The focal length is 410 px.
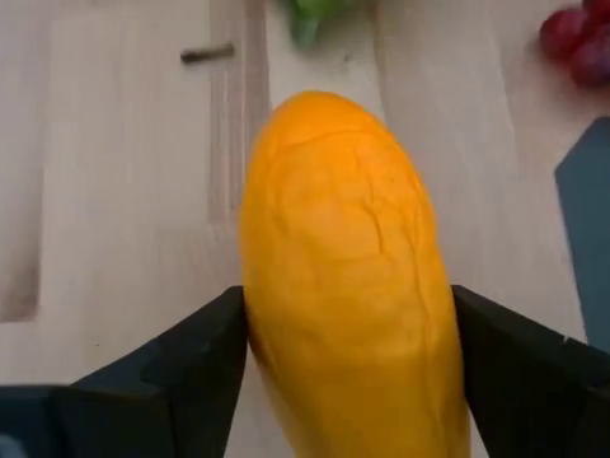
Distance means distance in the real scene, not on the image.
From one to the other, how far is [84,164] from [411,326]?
0.476ft

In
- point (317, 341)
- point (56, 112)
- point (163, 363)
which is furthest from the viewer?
point (56, 112)

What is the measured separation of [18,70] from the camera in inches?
6.89

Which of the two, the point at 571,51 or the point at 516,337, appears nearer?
the point at 516,337

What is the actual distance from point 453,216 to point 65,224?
0.15 metres

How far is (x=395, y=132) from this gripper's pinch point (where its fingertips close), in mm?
81

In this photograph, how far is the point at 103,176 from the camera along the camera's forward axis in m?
0.16

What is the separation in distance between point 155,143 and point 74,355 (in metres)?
0.09

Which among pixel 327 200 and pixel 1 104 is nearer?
pixel 327 200

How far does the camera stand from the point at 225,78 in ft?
0.56

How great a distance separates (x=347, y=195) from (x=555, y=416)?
54 millimetres

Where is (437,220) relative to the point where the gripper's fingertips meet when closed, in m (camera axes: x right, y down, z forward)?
(0.039, -0.022, 0.045)

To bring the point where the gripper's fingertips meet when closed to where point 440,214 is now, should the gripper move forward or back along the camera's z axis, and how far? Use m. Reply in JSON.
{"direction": "forward", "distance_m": 0.045}

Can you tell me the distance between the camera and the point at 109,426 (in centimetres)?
4.4

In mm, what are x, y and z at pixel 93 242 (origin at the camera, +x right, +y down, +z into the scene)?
(-82, 5, 159)

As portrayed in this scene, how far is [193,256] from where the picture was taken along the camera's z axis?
0.511 feet

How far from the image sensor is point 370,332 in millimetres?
83

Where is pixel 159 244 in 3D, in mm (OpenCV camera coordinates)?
(-56, 6, 157)

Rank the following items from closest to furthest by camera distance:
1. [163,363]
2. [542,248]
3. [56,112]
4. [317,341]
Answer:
[163,363] → [317,341] → [542,248] → [56,112]

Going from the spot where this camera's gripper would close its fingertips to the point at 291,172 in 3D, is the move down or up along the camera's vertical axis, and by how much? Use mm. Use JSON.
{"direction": "up", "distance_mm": 32}

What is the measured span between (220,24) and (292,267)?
0.436ft

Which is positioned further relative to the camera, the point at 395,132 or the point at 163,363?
the point at 395,132

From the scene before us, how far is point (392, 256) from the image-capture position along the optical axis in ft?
0.28

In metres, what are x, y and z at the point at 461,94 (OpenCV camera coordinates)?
(0.062, -0.053, 0.163)

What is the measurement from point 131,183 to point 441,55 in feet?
0.44

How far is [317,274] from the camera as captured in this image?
3.39 inches

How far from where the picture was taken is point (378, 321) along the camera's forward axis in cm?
8.3
